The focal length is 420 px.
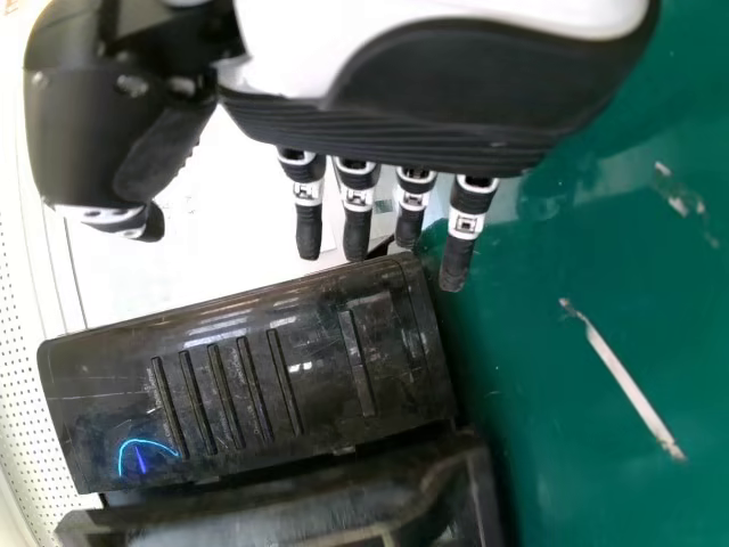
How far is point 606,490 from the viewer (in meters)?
0.131

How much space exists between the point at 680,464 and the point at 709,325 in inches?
1.92

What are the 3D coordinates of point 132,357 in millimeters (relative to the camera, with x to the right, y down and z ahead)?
(-151, 67, 221)

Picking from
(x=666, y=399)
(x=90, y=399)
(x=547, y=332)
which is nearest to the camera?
(x=666, y=399)

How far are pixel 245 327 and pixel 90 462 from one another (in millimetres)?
150

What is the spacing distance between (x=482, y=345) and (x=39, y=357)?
0.928ft

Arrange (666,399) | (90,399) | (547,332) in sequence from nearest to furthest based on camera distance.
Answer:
(666,399)
(547,332)
(90,399)

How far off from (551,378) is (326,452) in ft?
0.486

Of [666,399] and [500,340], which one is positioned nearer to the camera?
[666,399]

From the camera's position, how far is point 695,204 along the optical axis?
76 millimetres

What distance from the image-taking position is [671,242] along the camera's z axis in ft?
0.281

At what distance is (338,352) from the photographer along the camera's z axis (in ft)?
0.783

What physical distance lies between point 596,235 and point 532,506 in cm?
17.7

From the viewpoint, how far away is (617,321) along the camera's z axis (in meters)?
0.112

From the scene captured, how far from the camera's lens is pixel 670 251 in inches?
3.41

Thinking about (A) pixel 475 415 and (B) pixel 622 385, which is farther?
(A) pixel 475 415

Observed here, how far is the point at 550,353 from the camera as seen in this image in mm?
154

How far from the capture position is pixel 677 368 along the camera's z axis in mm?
91

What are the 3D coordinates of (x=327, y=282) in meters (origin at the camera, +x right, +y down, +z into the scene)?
(-0.031, 0.021, 0.244)

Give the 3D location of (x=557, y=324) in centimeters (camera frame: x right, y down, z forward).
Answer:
(6.6, 2.9, 14.6)

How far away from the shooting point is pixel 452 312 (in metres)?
0.250

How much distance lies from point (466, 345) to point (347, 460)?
4.01 inches
